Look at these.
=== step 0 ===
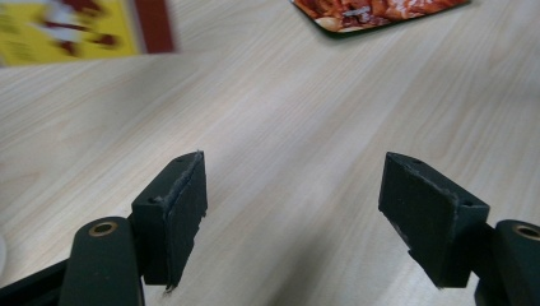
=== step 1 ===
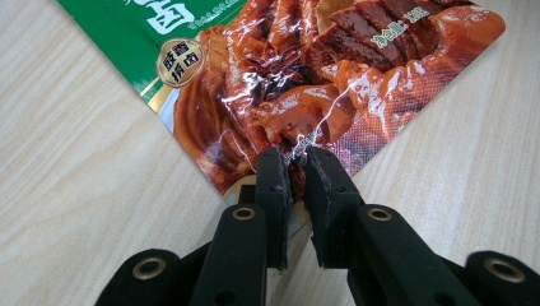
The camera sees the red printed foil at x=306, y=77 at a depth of 12.3 cm.
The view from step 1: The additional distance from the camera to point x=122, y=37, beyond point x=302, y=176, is 4.8 cm.
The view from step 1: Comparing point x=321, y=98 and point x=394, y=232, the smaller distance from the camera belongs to point x=394, y=232.
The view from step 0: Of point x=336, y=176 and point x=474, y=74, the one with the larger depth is point x=474, y=74.
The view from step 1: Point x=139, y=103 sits 13.2 cm from the camera.
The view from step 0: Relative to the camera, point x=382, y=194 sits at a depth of 10.1 cm.
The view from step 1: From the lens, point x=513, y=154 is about 11.9 cm away.
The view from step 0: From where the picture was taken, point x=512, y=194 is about 14.8 cm away.
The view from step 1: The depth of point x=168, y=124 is 12.6 cm.
